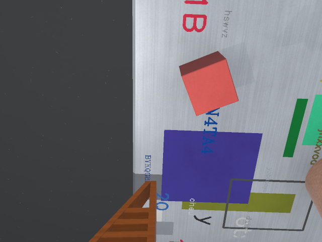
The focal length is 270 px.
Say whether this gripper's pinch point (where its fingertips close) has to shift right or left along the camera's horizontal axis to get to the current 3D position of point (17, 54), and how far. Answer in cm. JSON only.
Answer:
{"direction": "left", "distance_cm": 43.4}

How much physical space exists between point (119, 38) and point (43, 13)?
0.691ft

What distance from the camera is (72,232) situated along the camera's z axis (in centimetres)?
104.8

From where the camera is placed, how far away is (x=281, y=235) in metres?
0.240

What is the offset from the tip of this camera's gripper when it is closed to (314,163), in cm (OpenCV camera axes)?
(9.2, 1.4, 13.0)

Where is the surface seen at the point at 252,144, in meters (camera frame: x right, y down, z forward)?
(0.068, 0.017, 0.204)

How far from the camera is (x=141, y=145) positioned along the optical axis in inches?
8.08

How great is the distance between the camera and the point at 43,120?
861 mm

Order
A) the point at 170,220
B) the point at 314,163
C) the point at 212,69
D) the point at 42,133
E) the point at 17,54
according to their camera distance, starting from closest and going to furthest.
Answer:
the point at 212,69, the point at 314,163, the point at 170,220, the point at 17,54, the point at 42,133

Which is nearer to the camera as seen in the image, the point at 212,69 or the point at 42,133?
the point at 212,69

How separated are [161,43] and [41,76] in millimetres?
725

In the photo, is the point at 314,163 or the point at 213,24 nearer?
the point at 213,24

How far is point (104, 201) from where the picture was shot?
986mm

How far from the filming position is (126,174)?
3.082 ft

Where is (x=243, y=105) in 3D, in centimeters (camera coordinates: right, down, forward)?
(5.8, -1.1, 19.2)

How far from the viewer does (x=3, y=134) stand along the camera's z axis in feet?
2.893

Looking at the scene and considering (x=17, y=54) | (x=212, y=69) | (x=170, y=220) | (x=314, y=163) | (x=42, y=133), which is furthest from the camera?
(x=42, y=133)

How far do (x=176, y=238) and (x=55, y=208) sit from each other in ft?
2.899

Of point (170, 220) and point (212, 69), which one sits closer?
point (212, 69)

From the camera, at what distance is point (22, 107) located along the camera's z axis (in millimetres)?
844

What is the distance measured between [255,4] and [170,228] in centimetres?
18.5

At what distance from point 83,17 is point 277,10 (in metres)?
0.669

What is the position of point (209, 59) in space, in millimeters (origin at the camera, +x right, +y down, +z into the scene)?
(29, -37, 166)

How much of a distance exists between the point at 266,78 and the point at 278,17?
0.039 meters

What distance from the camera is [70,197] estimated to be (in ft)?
3.218

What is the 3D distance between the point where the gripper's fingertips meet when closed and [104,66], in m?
0.757

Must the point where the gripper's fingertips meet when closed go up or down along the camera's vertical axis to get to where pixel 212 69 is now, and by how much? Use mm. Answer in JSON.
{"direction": "up", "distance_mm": 47}
